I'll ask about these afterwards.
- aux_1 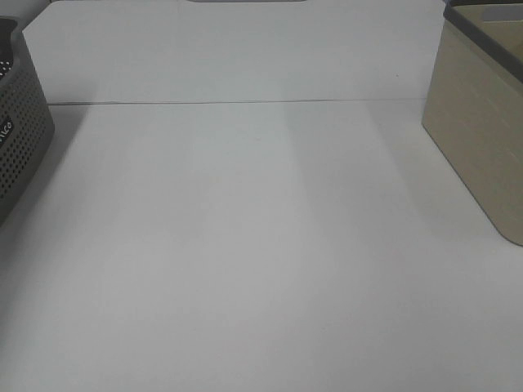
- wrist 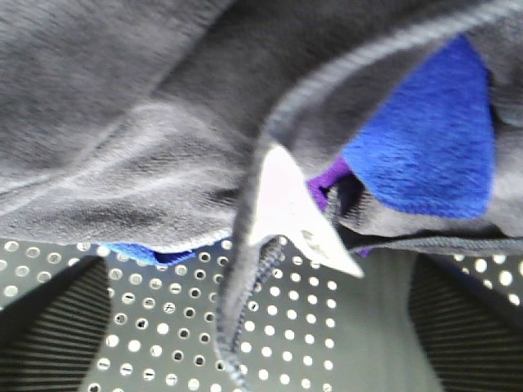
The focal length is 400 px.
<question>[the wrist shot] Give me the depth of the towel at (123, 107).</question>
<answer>11.3 cm</answer>
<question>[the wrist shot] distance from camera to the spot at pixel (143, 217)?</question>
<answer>19.3 cm</answer>
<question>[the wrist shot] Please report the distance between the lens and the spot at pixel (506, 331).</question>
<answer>8.0 cm</answer>
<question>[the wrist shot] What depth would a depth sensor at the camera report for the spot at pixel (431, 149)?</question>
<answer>12.4 cm</answer>
